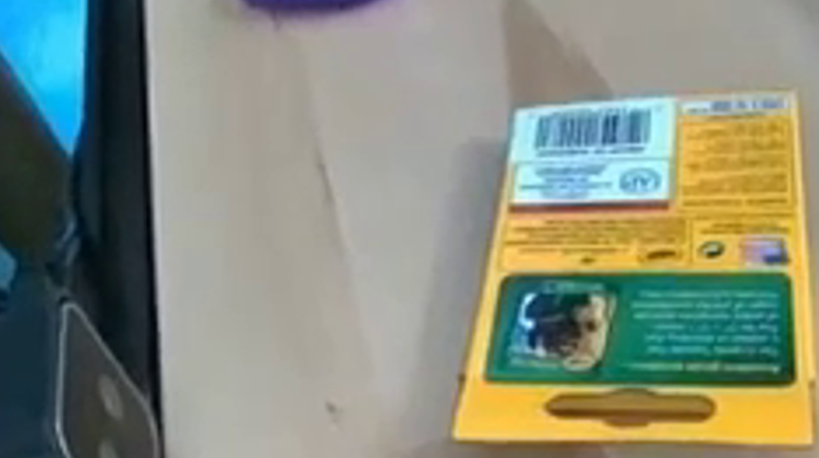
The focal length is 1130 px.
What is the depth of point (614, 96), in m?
0.315
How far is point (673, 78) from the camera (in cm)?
31.4
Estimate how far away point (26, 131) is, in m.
1.322
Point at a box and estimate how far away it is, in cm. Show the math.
Position in the image: (645, 288)
Edges: (488, 269), (810, 269)
Apparent size = 810 - 488 = 322 px
Real size ≈ 7.0 cm
Distance from the camera = focal length · real size / apparent size = 1130 · 7.0 / 322 = 24.6 cm
